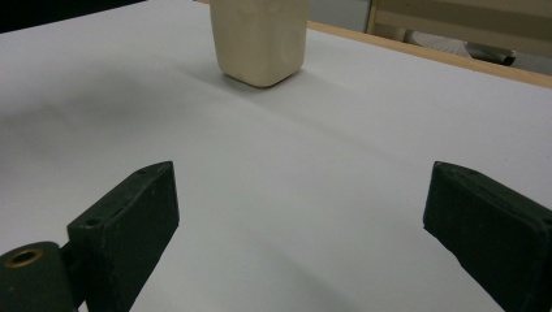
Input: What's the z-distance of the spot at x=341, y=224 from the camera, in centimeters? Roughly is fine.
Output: 18 centimeters.
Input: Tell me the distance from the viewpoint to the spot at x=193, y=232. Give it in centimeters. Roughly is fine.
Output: Its depth is about 17 centimeters.
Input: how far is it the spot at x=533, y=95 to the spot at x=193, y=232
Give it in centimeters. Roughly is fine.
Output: About 35 centimeters apart.
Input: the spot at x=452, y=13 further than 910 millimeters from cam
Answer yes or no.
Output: yes
